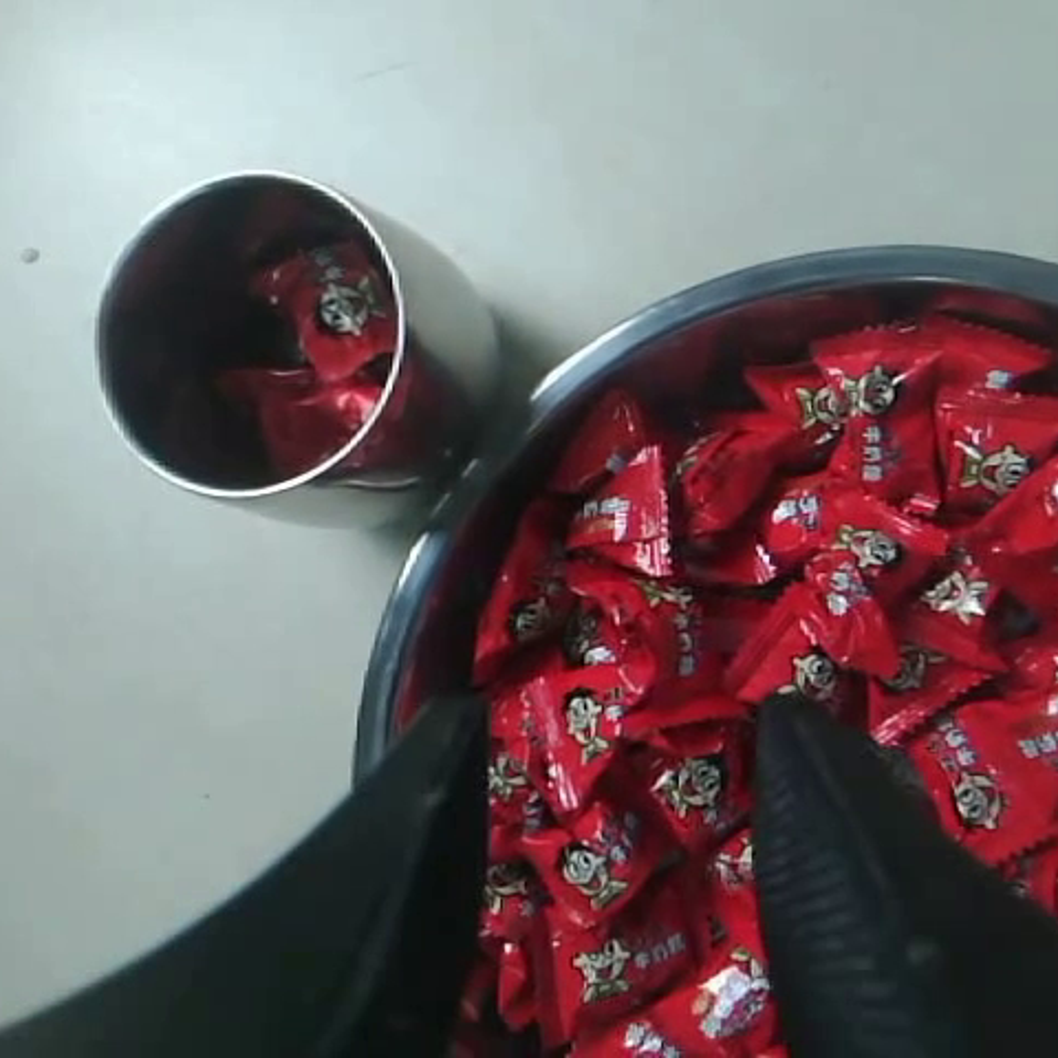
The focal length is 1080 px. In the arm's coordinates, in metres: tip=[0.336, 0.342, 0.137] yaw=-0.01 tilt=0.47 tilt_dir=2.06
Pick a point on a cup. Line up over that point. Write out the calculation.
Cup: at (184, 320)
Spot straight below the gripper: (745, 660)
Gap right in the picture ≈ -0.122 m
Gap up in the picture ≈ 0.072 m
Picture right, in the arm's axes = (cos(yaw), sin(yaw)) = (cos(-0.01), sin(-0.01)) = (1.000, -0.010)
Picture up, in the arm's axes = (-sin(yaw), cos(yaw)) = (0.010, 1.000)
Move = gap right * picture right + gap up * picture up = -0.122 * (1.000, -0.010) + 0.072 * (0.010, 1.000) = (-0.121, 0.073) m
Goal = tip + move = (0.336, 0.342) + (-0.121, 0.073) = (0.215, 0.415) m
Length of the move = sqrt((-0.121)^2 + 0.073^2) = 0.141 m
Already lined up (within 0.02 m)? 0.141 >= 0.02, so no
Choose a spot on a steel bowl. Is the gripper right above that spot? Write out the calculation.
Steel bowl: at (668, 353)
Spot straight below the gripper: (745, 660)
Gap right in the picture ≈ -0.019 m
Gap up in the picture ≈ 0.068 m
Picture right, in the arm's axes = (cos(yaw), sin(yaw)) = (cos(-0.01), sin(-0.01)) = (1.000, -0.010)
Picture up, in the arm's axes = (-sin(yaw), cos(yaw)) = (0.010, 1.000)
Move = gap right * picture right + gap up * picture up = -0.019 * (1.000, -0.010) + 0.068 * (0.010, 1.000) = (-0.018, 0.068) m
Goal = tip + move = (0.336, 0.342) + (-0.018, 0.068) = (0.318, 0.410) m
Length of the move = sqrt((-0.018)^2 + 0.068^2) = 0.070 m
Lined up (within 0.02 m)? 0.070 >= 0.02, so no
